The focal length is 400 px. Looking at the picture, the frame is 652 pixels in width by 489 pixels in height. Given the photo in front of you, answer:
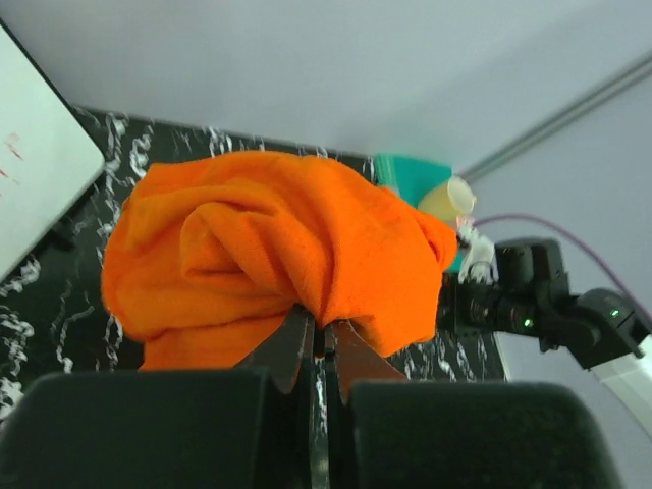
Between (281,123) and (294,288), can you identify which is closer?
(294,288)

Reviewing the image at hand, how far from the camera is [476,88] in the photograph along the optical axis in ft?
2.397

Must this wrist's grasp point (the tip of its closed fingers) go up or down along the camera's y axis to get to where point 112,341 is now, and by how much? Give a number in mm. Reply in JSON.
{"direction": "down", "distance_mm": 103}

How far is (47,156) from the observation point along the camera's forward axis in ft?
1.602

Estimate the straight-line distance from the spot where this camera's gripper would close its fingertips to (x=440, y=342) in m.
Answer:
0.719

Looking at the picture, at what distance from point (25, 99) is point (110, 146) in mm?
149

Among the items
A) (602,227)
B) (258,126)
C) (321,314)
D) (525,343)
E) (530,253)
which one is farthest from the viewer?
(525,343)

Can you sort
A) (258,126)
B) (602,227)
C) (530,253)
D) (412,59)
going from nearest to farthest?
(530,253), (412,59), (258,126), (602,227)

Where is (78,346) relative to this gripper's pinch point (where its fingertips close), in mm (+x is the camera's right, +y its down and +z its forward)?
(-310, 104, 344)

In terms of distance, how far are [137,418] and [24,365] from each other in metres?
0.559

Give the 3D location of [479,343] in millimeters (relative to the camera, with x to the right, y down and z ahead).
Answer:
(332, 209, 866)

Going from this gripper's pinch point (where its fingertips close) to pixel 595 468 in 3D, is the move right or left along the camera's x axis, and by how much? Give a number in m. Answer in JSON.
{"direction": "right", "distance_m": 0.022}

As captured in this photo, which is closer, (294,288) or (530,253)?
(294,288)

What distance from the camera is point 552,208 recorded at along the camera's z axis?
0.869 m

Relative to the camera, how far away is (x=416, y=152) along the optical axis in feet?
3.015

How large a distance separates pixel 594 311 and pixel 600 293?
0.102 ft

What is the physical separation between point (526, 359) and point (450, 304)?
0.493 m

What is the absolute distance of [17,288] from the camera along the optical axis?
1.580 ft

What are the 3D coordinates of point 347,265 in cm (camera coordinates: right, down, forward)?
(0.6, 0.5, 12.5)

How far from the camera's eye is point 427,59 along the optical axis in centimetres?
64.2

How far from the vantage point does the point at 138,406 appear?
0.033 m

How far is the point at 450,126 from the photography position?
2.753 ft

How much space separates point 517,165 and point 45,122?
921mm

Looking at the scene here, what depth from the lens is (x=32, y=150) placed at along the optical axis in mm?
471

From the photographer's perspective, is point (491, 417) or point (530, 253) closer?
point (491, 417)

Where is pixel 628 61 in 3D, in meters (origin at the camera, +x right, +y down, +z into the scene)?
(0.558, -0.347, 0.730)

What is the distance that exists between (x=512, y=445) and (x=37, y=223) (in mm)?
591
